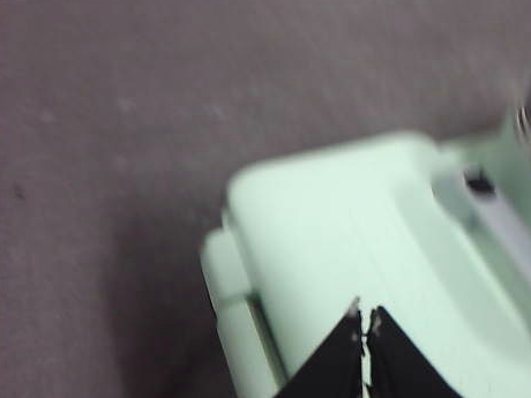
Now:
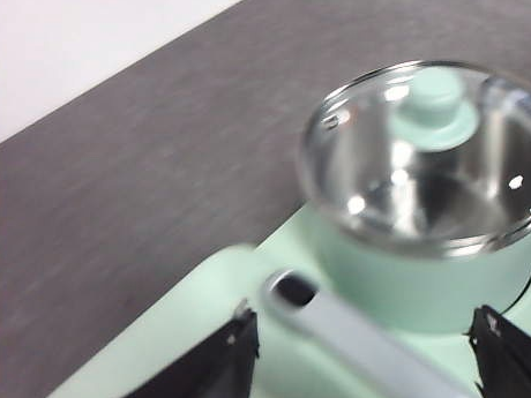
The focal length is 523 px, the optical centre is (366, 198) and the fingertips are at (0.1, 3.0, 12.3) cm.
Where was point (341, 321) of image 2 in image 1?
[509, 224]
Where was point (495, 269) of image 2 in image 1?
out of view
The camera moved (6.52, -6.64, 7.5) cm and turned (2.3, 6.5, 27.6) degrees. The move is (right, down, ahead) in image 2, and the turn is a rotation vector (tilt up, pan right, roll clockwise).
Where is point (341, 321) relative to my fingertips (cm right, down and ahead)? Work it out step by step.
Same point in image 1: (509, 224)
Lens distortion: small
Corrected for the turn = (509, 224) rotated by (-2.3, -6.5, -27.6) degrees = (450, 190)
Shift in y = 190 - 321 = -131 px
Pixels from centre = 190 - 198 = -8 px
Depth = (focal length * move down - pixels from centre * move ahead) / shift = (523 * (-6.64) - (-8) * 7.5) / (-131) = (-3472.72 - (-60)) / (-131) = -3412.72 / (-131) = 26.1 cm
Right of the camera = (x - centre x) * depth / focal length = (341 - 366) * 26.1 / 523 = -1.2 cm
Down from the camera = (y - centre y) * depth / focal length = (321 - 198) * 26.1 / 523 = 6.1 cm
From the fingertips = (right, down, depth) - fingertips = (-1.2, 6.1, 26.1) - (0.1, 3.0, 12.3) = (-1.3, 3.1, 13.8) cm
Between the fingers? no
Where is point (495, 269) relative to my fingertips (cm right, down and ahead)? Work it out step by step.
Same point in image 1: out of view, so can't triangulate
Depth by eye ≈ 28.4 cm
Right of the camera = (x - centre x) * depth / focal length = (495 - 366) * 28.4 / 523 = 7.0 cm
Down from the camera = (y - centre y) * depth / focal length = (269 - 198) * 28.4 / 523 = 3.9 cm
From the fingertips = (right, down, depth) - fingertips = (7.0, 3.9, 28.4) - (0.1, 3.0, 12.3) = (6.9, 0.9, 16.1) cm
Between the fingers? no
